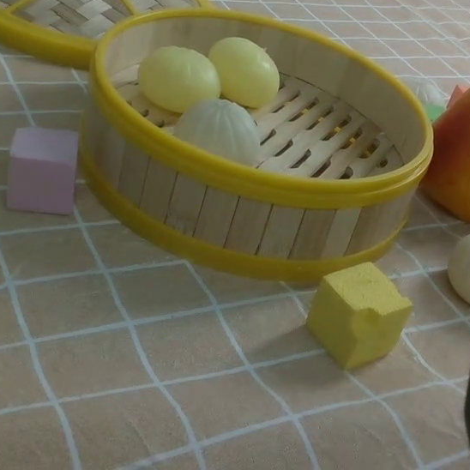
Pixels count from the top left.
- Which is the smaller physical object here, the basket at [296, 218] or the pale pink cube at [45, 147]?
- The pale pink cube.
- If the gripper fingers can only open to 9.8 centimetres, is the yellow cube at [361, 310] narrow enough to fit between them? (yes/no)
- Yes.
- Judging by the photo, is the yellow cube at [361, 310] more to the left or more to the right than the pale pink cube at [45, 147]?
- Right.
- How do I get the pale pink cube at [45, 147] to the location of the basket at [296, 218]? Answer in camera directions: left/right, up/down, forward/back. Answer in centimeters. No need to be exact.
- 14 centimetres to the right; 4 centimetres down; 1 centimetre back.
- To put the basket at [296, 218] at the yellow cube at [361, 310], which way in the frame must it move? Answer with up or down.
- Down.
